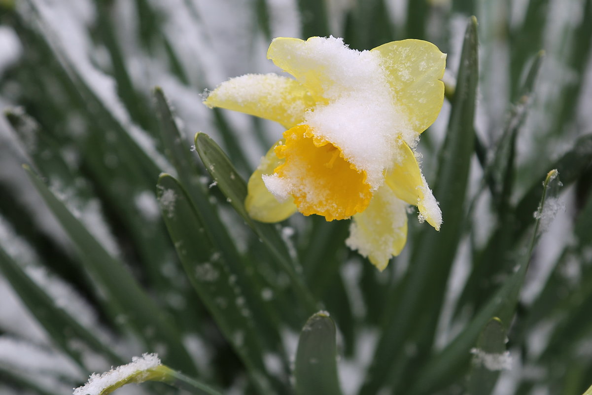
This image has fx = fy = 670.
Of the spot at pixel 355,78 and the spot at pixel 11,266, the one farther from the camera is the spot at pixel 11,266.
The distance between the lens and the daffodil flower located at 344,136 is 19.9 centimetres.
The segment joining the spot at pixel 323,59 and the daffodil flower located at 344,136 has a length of 2.6 centimetres.
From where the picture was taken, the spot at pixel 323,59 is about 20.5 centimetres away.
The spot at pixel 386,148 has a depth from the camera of 20.2 centimetres.
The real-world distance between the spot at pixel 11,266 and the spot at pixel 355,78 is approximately 16.2 centimetres.
